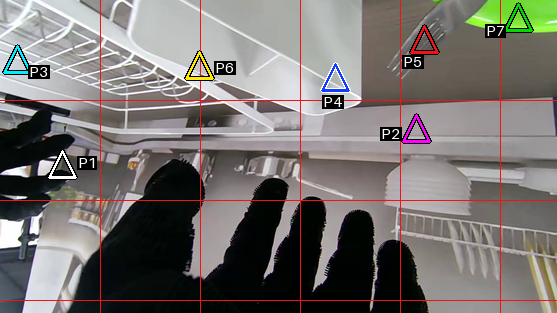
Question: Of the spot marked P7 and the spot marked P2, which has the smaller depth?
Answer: spot marked P7

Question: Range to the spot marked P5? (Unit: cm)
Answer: 14.4

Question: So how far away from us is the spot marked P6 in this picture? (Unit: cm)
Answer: 15.0

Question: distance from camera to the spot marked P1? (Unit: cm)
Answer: 85.0

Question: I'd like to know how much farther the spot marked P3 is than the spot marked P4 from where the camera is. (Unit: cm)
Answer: 22.1

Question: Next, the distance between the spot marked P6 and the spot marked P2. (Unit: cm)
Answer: 36.6

